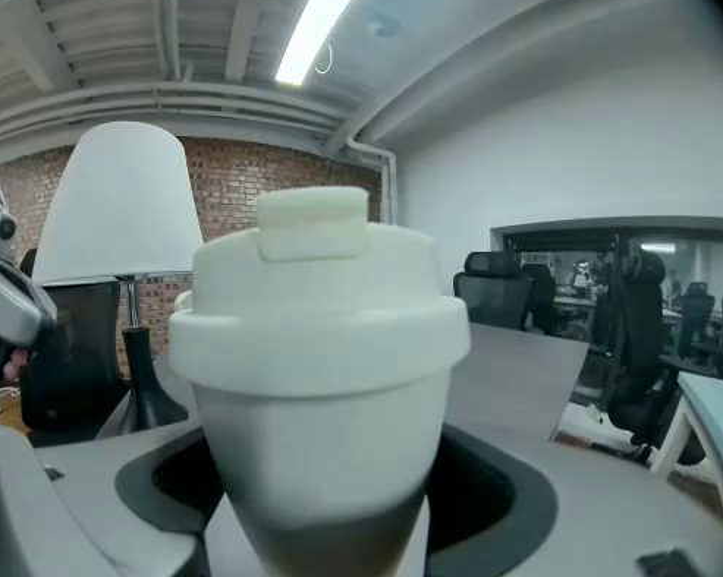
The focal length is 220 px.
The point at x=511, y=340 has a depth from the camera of 70 centimeters.
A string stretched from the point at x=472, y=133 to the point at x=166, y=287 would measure 293 centimeters.
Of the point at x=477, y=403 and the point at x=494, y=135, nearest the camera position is the point at x=477, y=403.
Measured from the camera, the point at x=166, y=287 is 144 centimeters away.
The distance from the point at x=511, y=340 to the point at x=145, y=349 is 95 centimeters.
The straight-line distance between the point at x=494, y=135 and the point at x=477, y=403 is 204 centimeters.
